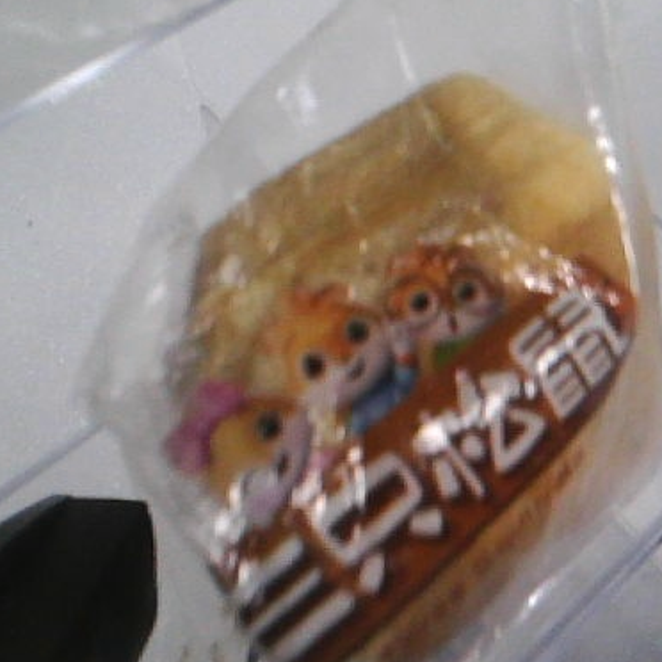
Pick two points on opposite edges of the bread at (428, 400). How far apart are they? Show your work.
Actual span ≈ 6.7 cm
Opposite edges: (292, 167), (521, 559)
Span in pixels = √((521 − 292)² + (559 − 167)²) = 454 px
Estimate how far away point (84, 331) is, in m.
0.29
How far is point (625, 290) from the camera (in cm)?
12.2
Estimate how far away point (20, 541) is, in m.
0.09
